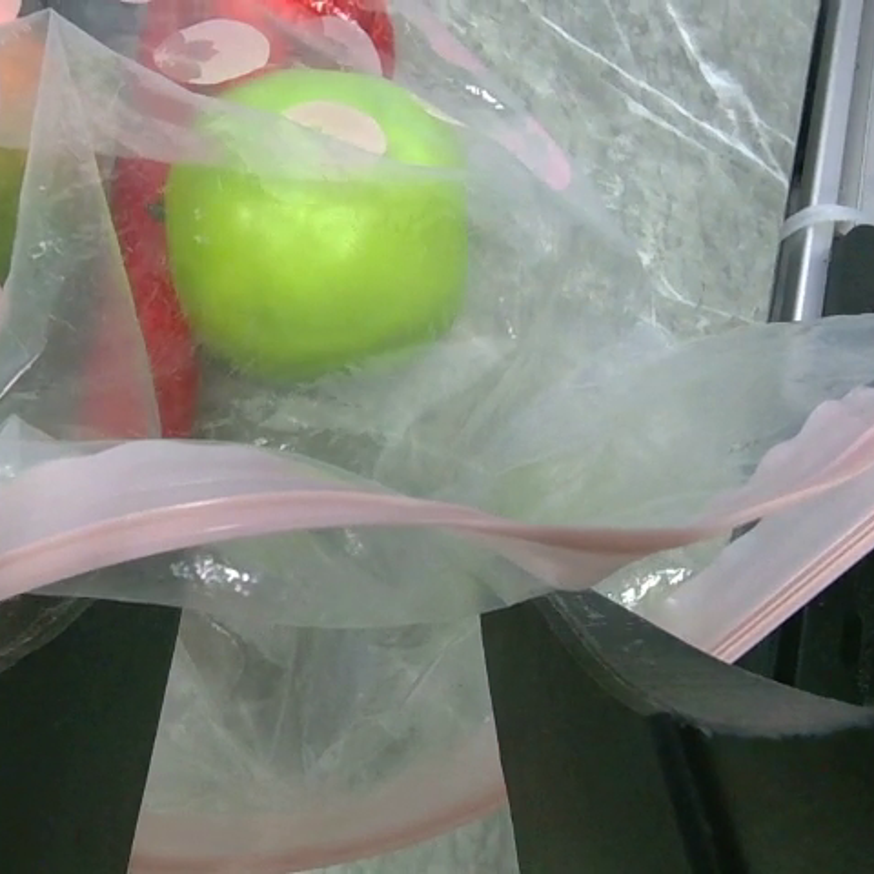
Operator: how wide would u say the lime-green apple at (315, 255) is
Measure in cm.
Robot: 6 cm
